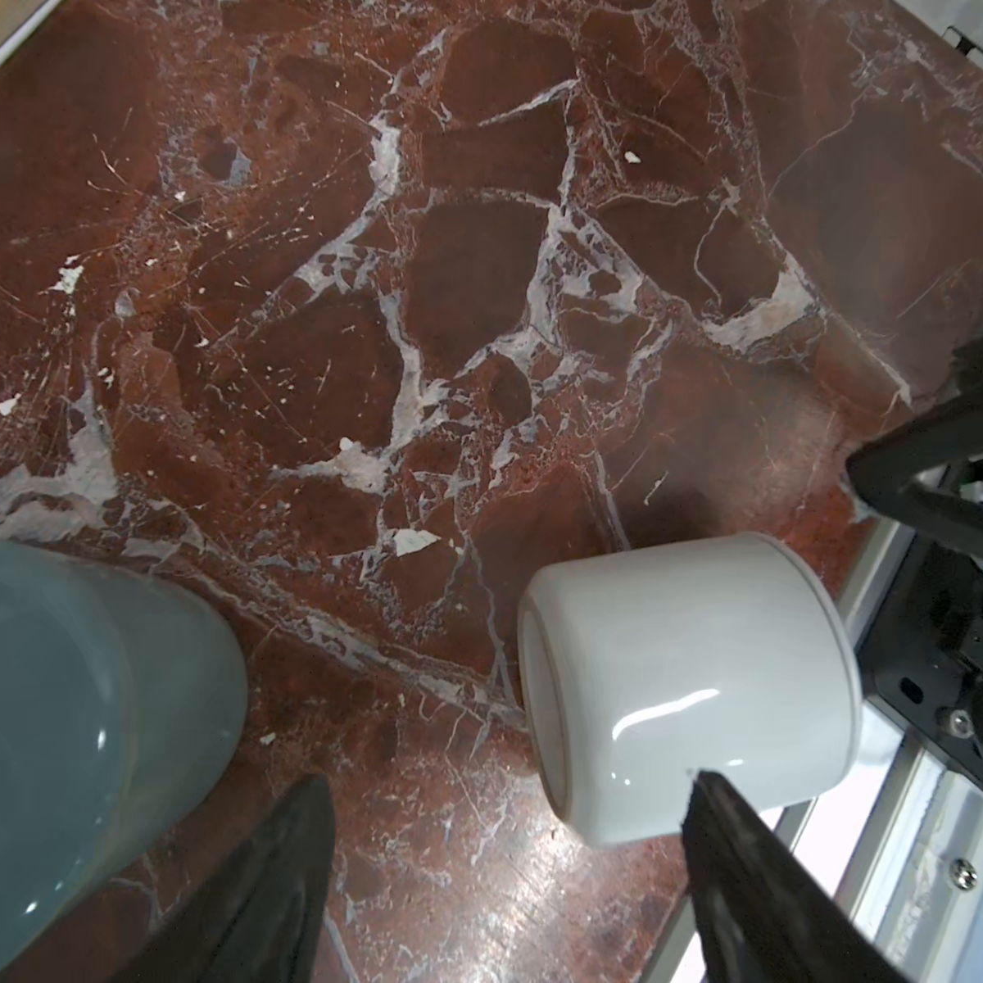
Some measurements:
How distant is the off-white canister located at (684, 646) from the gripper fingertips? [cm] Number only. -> 6.6
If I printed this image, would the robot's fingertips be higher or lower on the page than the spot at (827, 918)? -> higher
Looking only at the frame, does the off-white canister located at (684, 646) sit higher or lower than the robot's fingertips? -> higher
